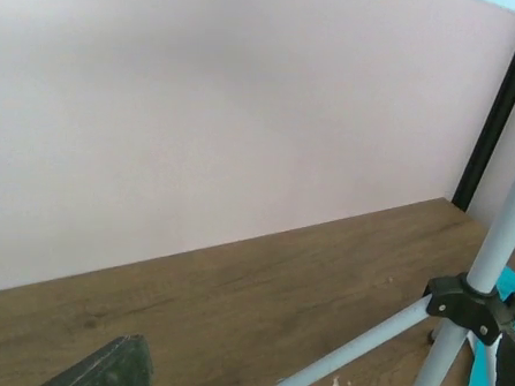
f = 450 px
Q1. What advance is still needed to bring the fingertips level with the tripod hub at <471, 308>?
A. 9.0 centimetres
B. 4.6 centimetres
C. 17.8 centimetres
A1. C

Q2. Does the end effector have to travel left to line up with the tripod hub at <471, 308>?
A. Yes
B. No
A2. B

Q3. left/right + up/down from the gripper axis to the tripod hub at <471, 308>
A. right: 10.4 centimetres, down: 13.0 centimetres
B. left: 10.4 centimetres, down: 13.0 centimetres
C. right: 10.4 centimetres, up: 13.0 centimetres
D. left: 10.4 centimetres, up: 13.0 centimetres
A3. A

